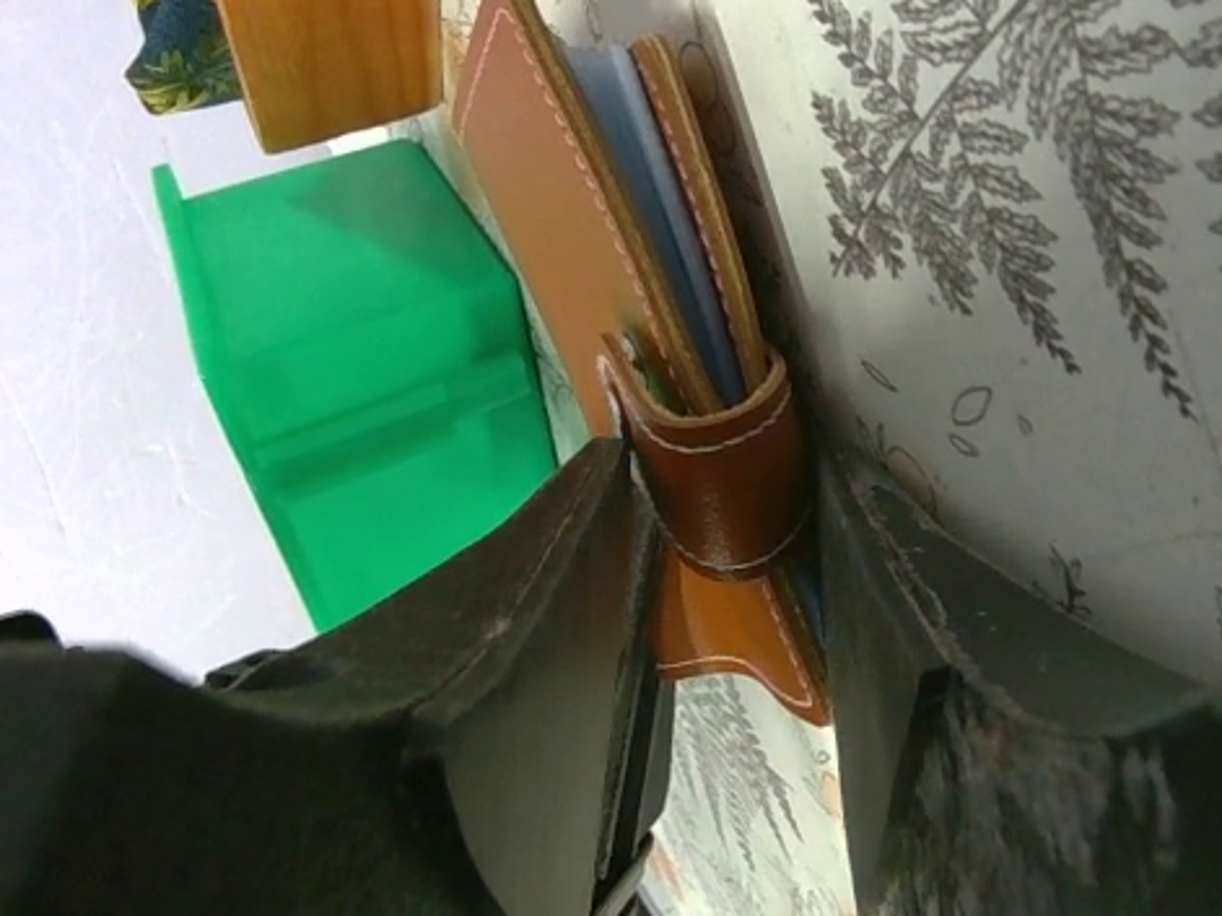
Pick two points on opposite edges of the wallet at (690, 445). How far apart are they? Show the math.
Actual size ≈ 10.1 cm
Endpoints: (533, 1), (780, 698)
Size in pixels = √((780 − 533)² + (698 − 1)²) = 739 px
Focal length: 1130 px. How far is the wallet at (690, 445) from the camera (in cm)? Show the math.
Depth = focal length × actual size / size in pixels = 1130 × 10.1 / 739 = 15.4 cm
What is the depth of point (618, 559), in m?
0.131
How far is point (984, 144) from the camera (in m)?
0.100
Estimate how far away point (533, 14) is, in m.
0.145
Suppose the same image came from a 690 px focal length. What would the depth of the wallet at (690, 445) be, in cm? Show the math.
Depth = focal length × actual size / size in pixels = 690 × 10.1 / 739 = 9.4 cm
